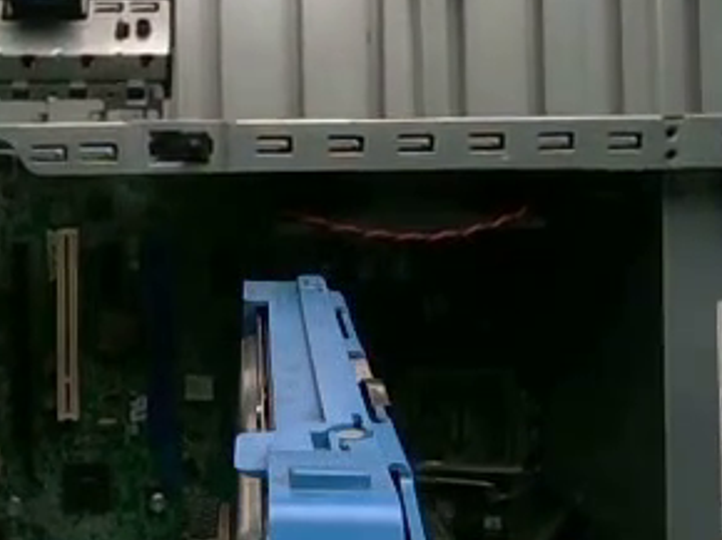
Estimate the distance that separates the spot at pixel [601, 484] and the spot at pixel [387, 493].
A. 0.294 m B. 0.577 m C. 1.133 m
Answer:
A. 0.294 m
Distance of the spot at pixel [471, 242] relative to the spot at pixel [100, 41]?
A. 0.456 m B. 0.975 m C. 0.213 m
Answer:
C. 0.213 m
How far into the scene is the spot at pixel [100, 41], counting from the camera?
A. 0.327 m B. 0.219 m
Answer:
A. 0.327 m
How far is the spot at pixel [504, 409] to the spot at pixel [275, 245]?
A. 0.128 m B. 0.543 m C. 0.207 m D. 0.335 m
Answer:
A. 0.128 m
I want to know how far the spot at pixel [504, 409] is from the camera.
A. 0.467 m B. 0.236 m
Answer:
A. 0.467 m
farther from camera: the spot at pixel [275, 245] than the spot at pixel [387, 493]?
A. No B. Yes
Answer:
B. Yes
depth from camera for the spot at pixel [471, 242]
A. 0.257 m B. 0.474 m
Answer:
B. 0.474 m
Need depth of the spot at pixel [601, 484] from the camera.
A. 0.401 m B. 0.861 m
Answer:
A. 0.401 m
